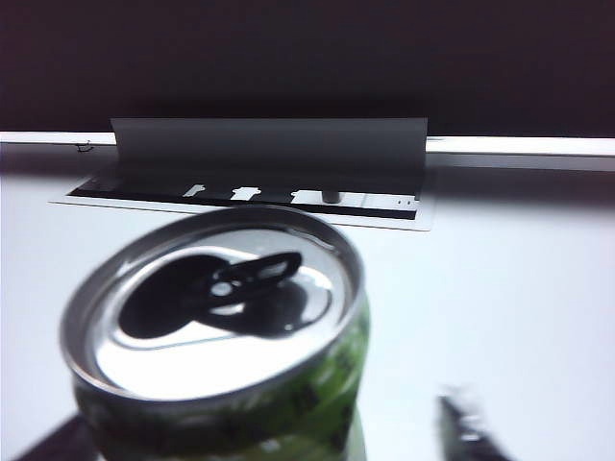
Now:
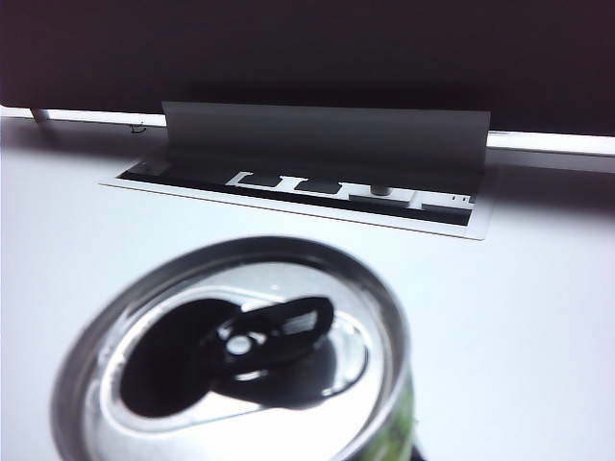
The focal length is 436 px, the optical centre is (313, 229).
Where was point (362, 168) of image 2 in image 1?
[312, 175]
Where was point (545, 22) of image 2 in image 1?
[469, 37]
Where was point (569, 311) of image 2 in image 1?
[506, 285]
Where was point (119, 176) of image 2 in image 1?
[70, 193]
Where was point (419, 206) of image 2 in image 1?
[369, 207]
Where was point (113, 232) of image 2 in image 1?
[68, 247]
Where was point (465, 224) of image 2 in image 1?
[412, 218]
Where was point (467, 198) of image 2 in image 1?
[412, 199]
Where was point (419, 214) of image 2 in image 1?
[369, 212]
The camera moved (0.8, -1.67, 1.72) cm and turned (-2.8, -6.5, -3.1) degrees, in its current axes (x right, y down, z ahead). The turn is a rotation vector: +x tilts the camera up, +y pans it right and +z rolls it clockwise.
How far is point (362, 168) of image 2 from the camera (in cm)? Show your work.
Same point in image 1: (312, 175)
Lens distortion: small
Corrected for the turn = (312, 175) rotated by (2.8, 6.5, 3.1) degrees = (365, 154)
Shift in y = 154 − 168 = -14 px
Pixels from centre = 154 − 229 = -75 px
Depth = (focal length × move down − pixels from centre × move ahead) / shift = (436 × (-1.67) − (-75) × 1.72) / (-14) = (-728.12 − (-129)) / (-14) = -599.12 / (-14) = 42.8 cm
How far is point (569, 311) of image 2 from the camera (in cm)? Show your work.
Same point in image 1: (506, 285)
Lens distortion: small
Corrected for the turn = (506, 285) rotated by (2.8, 6.5, 3.1) degrees = (564, 278)
Shift in y = 278 − 311 = -33 px
Pixels from centre = 278 − 229 = 49 px
Depth = (focal length × move down − pixels from centre × move ahead) / shift = (436 × (-1.67) − 49 × 1.72) / (-33) = (-728.12 − 84.28) / (-33) = -812.4 / (-33) = 24.6 cm
